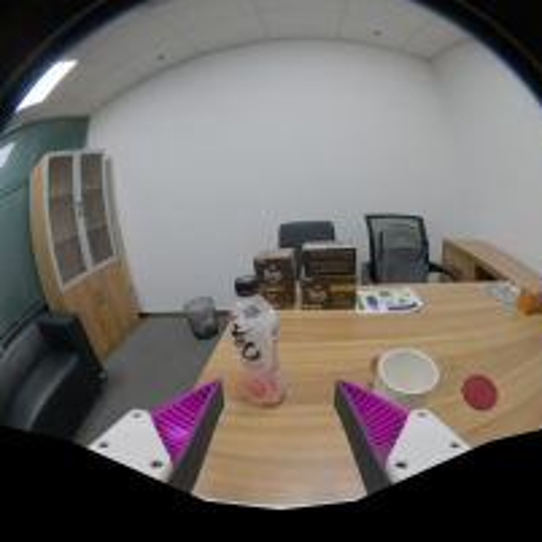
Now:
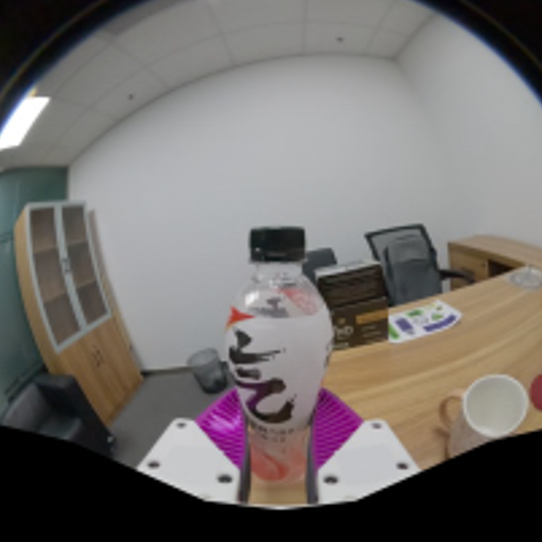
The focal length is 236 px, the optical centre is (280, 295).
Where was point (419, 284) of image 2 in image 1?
[406, 270]
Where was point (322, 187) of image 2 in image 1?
[334, 164]
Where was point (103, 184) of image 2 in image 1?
[124, 134]
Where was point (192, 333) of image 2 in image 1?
[192, 280]
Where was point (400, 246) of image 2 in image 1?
[395, 233]
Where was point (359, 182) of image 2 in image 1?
[371, 165]
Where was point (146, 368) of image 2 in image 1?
[144, 310]
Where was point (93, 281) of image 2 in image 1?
[103, 225]
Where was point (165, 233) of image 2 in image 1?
[179, 185]
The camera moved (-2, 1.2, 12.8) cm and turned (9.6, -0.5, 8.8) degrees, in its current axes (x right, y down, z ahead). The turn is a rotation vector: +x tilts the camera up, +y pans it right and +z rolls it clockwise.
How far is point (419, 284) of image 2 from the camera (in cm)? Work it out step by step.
In image 1: (406, 270)
Lens distortion: too large to triangulate
Depth ~ 110.4 cm
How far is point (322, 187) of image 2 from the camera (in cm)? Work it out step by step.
In image 1: (334, 164)
Lens distortion: too large to triangulate
Depth ~ 154.1 cm
